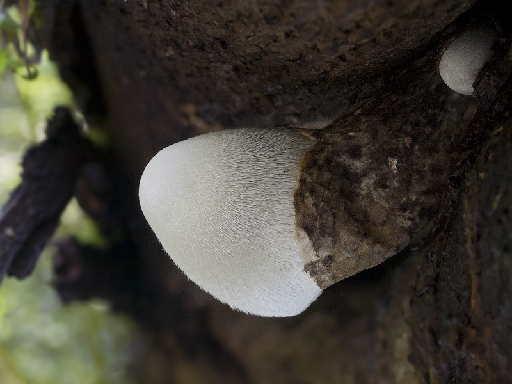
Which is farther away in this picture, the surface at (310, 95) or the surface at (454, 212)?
The surface at (310, 95)

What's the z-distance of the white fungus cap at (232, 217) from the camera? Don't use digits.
One hundred thirty millimetres

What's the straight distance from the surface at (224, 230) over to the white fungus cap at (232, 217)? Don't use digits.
Four millimetres

